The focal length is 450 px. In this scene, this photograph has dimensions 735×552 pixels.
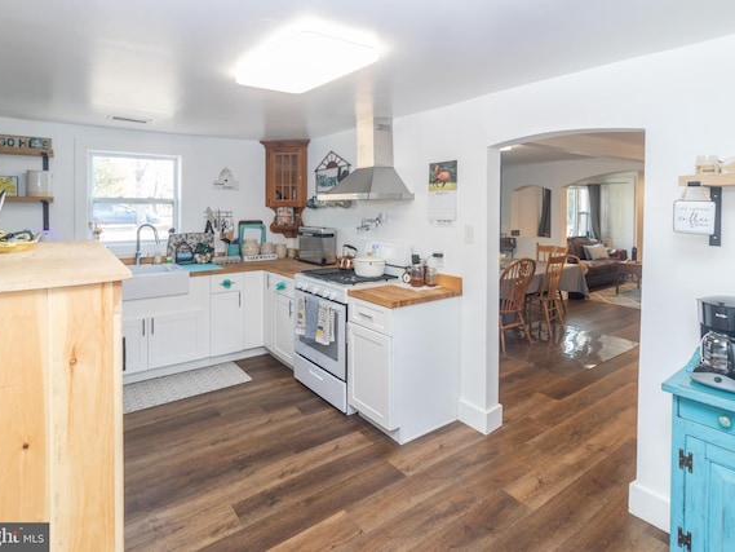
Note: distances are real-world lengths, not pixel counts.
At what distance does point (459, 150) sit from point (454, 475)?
206 centimetres

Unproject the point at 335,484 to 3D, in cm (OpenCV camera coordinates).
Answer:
(-18, 114, 248)

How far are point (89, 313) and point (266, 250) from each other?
397 cm

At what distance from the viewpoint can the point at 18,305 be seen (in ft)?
3.15

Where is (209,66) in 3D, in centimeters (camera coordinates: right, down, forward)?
(-81, -107, 233)

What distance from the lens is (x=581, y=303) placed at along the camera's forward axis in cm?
724

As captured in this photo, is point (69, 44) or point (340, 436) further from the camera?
point (340, 436)

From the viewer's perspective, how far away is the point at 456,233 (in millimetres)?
3156

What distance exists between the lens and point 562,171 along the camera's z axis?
802cm

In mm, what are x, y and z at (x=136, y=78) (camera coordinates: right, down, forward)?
(-1297, -1109, 2551)

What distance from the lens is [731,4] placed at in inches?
60.9

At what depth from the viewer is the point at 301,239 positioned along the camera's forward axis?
4807mm

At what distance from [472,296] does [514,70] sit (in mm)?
1420

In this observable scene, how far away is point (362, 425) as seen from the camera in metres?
3.14

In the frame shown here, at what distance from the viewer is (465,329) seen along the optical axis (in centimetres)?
316

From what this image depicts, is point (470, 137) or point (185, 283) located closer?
point (470, 137)

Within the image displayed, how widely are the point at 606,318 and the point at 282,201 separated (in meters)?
4.60

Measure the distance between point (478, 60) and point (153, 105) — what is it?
2.27 m

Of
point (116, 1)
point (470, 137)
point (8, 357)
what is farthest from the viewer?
point (470, 137)

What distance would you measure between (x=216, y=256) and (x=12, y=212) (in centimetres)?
172

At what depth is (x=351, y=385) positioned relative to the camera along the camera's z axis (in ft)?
10.5

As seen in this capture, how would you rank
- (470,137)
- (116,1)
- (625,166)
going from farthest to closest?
(625,166) → (470,137) → (116,1)

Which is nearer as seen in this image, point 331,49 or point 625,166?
point 331,49
